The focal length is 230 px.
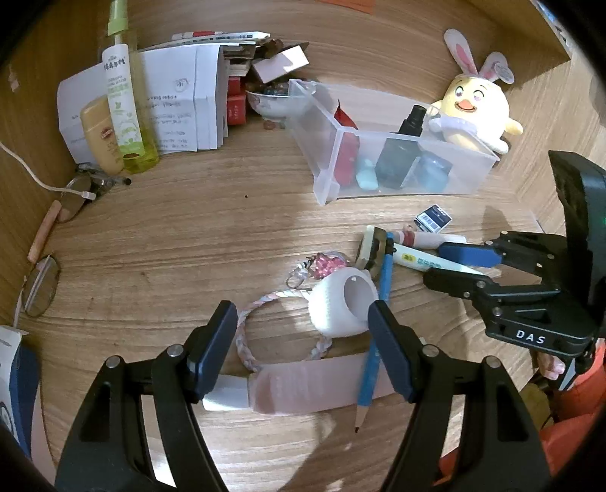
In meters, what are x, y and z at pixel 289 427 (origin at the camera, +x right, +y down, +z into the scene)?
(-0.008, 0.103, 0.100)

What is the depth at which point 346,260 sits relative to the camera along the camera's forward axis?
17.7 centimetres

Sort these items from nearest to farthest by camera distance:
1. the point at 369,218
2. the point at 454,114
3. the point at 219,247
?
the point at 219,247
the point at 369,218
the point at 454,114

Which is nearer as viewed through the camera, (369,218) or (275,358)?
(275,358)

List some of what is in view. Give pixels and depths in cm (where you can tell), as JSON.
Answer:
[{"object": "blue pencil", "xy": [373, 363], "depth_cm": 11.3}, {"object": "braided cord", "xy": [240, 344]}, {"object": "bowl", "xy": [277, 102], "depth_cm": 27.2}, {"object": "yellow plush", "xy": [474, 106], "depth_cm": 28.5}, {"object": "pink tube", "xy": [318, 386], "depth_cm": 10.8}, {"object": "white tape roll", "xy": [343, 307], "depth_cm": 11.7}]

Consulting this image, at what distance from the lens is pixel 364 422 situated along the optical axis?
10.4 cm

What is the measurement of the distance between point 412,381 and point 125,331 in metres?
0.169

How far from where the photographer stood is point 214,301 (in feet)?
0.473

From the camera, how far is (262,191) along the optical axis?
216mm

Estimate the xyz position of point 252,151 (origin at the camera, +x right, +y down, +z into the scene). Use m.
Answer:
(-0.061, -0.111, 0.260)

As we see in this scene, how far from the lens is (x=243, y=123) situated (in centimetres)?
30.8

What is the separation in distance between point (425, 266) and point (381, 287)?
0.178 feet

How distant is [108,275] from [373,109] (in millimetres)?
384

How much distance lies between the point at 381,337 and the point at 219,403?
84mm

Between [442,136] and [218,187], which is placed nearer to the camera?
[218,187]

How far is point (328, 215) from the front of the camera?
0.207 metres

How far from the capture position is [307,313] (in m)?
0.148

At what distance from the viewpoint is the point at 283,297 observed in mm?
153
